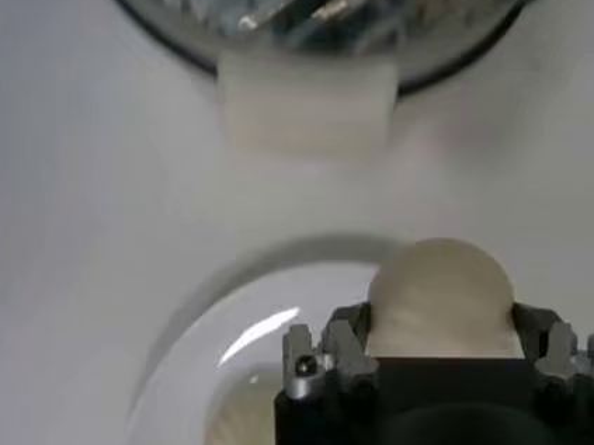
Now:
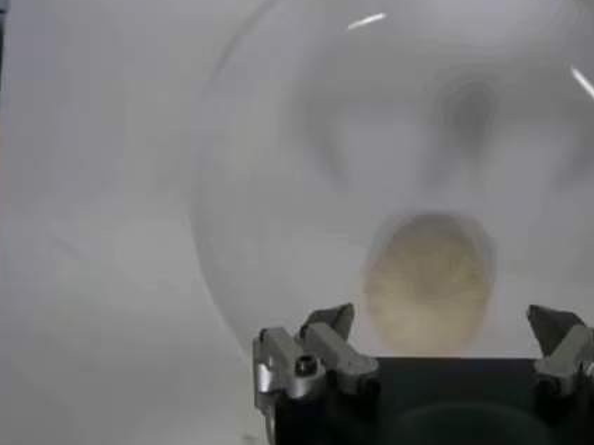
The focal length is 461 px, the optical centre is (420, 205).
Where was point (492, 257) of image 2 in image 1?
out of view
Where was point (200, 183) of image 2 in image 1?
out of view
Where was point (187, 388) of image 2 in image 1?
out of view
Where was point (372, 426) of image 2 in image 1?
on the gripper
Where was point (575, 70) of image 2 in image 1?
hidden
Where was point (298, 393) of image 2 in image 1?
on the gripper
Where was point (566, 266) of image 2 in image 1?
out of view
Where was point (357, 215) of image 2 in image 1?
out of view
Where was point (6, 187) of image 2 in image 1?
out of view
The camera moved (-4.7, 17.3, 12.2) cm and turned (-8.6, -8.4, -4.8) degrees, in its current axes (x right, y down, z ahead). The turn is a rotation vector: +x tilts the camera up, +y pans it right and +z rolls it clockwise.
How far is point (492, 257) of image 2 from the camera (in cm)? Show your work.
Same point in image 1: out of view, so can't triangulate
Depth by eye: about 32.3 cm
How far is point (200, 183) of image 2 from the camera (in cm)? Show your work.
Same point in image 1: out of view, so can't triangulate
Depth by eye: about 30.8 cm
